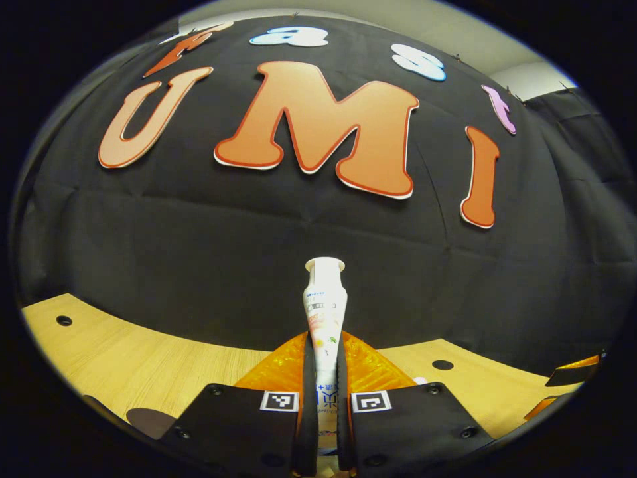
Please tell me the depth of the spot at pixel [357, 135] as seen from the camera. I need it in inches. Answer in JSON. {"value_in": 14.7}
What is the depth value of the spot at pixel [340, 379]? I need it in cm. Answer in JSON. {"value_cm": 7.7}
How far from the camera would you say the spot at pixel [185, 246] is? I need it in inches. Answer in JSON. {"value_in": 13.3}
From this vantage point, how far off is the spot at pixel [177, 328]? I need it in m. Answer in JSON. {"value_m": 0.339}
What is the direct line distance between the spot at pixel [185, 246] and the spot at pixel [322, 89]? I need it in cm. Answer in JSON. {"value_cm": 45.1}
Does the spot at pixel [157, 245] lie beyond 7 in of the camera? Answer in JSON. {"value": true}
